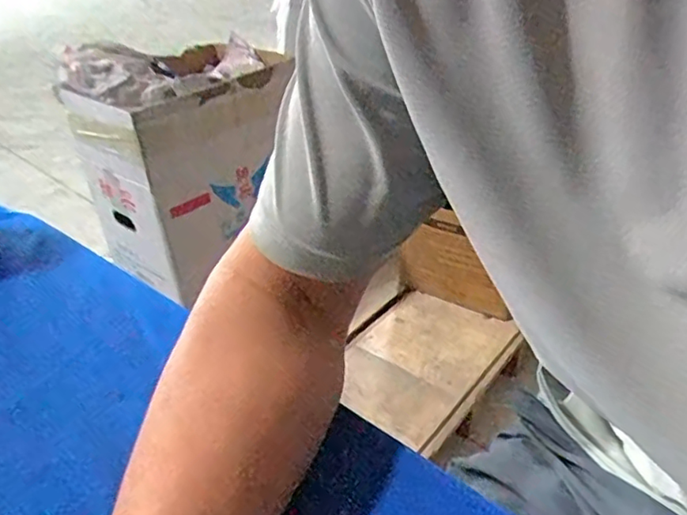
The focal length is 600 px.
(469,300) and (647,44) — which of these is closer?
(647,44)

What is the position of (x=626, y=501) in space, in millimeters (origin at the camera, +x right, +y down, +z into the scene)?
(168, 145, 357)

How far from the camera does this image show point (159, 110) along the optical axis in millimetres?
1026

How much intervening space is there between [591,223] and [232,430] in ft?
0.597

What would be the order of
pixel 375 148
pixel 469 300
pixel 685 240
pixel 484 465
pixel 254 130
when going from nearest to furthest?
pixel 685 240 < pixel 375 148 < pixel 484 465 < pixel 254 130 < pixel 469 300

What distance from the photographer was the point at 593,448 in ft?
1.279

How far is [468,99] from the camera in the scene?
0.251m

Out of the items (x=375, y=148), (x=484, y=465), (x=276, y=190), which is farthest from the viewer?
(x=484, y=465)

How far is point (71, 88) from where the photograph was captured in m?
1.116

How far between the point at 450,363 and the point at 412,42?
1.046 metres

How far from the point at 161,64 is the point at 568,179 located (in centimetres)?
118.7

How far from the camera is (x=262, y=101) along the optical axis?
1.182 metres

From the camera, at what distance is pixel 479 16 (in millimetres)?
238

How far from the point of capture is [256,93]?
1.167 m

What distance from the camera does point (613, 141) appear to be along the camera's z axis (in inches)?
9.43

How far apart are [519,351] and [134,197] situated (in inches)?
33.60

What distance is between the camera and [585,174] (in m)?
0.252

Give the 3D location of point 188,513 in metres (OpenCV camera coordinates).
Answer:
(-0.062, 0.102, 0.240)

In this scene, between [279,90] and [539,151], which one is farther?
[279,90]

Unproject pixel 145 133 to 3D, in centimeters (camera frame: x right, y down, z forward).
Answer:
(-33.5, -21.1, 102.1)

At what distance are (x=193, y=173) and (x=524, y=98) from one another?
0.932 m

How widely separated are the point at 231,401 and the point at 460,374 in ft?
3.212

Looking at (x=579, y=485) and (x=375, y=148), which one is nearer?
(x=375, y=148)
